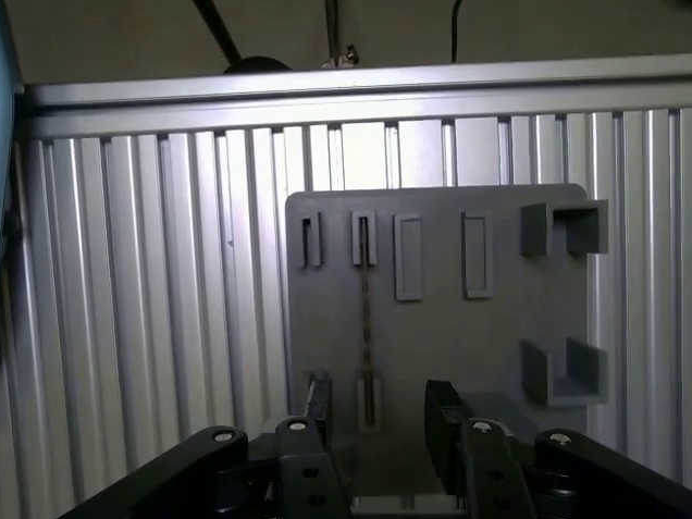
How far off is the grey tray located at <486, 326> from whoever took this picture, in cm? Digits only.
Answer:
29.6
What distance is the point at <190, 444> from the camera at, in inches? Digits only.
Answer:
3.9
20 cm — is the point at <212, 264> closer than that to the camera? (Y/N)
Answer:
N
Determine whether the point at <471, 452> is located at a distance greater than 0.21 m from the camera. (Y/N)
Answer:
N
